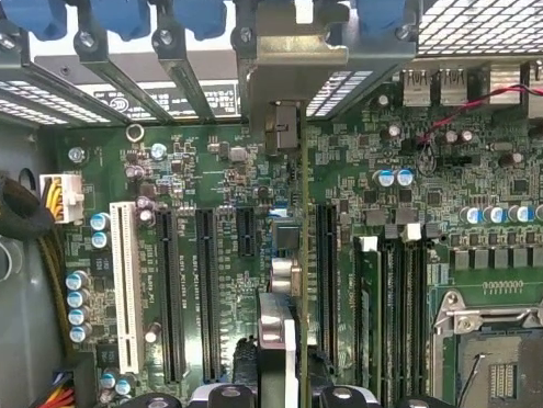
Depth-wise, of point [248, 321] and the gpu at [279, 369], the nearer is the gpu at [279, 369].
The distance of the gpu at [279, 369] from the green motherboard at [237, 167] is about 12.0 centimetres.
The z-distance from the camera to the green motherboard at [237, 167] is 22.2 centimetres.
The distance from the camera to point [347, 1] comes out to 11.2 centimetres.
Measured from the camera, point [542, 29] is 16.1 centimetres away.
Point [353, 23] and point [190, 76] are 5.1 centimetres apart.
